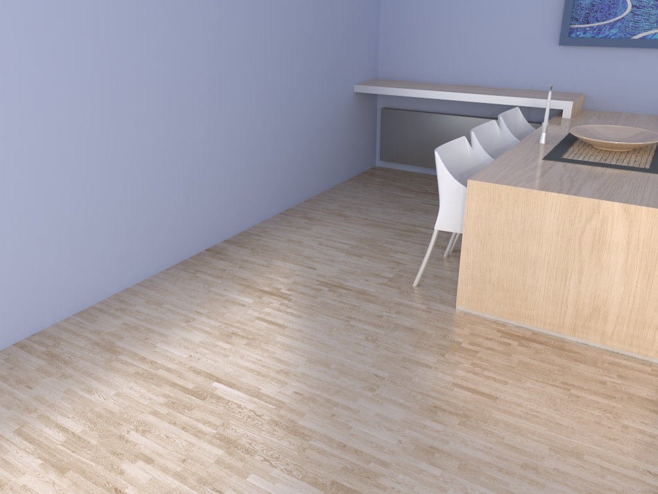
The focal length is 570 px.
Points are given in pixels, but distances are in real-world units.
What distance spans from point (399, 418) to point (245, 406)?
627mm

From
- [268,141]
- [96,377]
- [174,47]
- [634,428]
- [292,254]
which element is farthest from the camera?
[268,141]

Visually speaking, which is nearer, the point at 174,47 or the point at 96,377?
the point at 96,377

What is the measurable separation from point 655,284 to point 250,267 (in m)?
2.19

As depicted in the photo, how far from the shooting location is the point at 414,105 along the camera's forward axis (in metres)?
5.27

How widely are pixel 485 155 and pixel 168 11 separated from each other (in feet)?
6.56

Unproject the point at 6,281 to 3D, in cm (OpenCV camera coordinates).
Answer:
(-151, 16, 267)

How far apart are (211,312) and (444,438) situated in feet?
4.70

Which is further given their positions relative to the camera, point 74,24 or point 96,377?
point 74,24

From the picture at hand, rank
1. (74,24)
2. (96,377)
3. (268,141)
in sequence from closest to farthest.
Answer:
1. (96,377)
2. (74,24)
3. (268,141)

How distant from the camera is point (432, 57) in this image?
198 inches

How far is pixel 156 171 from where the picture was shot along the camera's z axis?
3.31 m

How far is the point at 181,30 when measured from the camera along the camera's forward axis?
325 centimetres

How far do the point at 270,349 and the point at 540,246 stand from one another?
4.49ft

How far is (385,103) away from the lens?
17.8ft

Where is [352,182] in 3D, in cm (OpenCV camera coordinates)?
(21, -59, 520)

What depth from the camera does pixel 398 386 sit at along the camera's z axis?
244cm

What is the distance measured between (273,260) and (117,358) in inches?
49.4

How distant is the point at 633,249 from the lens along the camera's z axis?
2478 mm

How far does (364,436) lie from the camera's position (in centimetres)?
217

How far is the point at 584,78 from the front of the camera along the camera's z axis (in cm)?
445

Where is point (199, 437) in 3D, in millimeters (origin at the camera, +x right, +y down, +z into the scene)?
(-493, 723, 2168)
